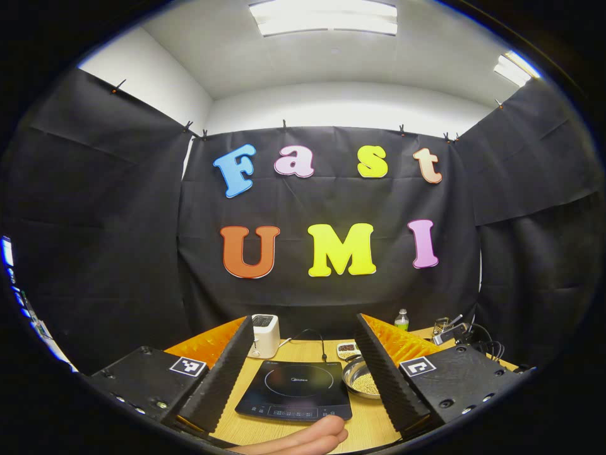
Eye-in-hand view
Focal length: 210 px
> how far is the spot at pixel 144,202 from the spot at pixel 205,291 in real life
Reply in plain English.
Straight-line distance, the spot at pixel 205,291 to the spot at pixel 144,202: 604 mm.
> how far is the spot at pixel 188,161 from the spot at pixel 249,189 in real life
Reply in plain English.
Straight-line distance, the spot at pixel 249,189 to the spot at pixel 188,161: 496 mm.
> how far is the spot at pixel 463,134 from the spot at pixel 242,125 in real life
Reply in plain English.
Straight-line distance, the spot at pixel 242,125 to the spot at pixel 463,134: 1749 mm.
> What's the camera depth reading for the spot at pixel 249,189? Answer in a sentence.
Looking through the camera, the spot at pixel 249,189 is about 1048 mm away.
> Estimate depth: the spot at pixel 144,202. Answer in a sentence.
The spot at pixel 144,202 sits 752 mm from the camera.
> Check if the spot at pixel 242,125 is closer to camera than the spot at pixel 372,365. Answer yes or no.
No
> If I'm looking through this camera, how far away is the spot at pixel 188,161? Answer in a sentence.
Looking through the camera, the spot at pixel 188,161 is about 1065 mm away.
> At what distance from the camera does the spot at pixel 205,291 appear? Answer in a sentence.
In this image, the depth of the spot at pixel 205,291 is roughly 930 mm.
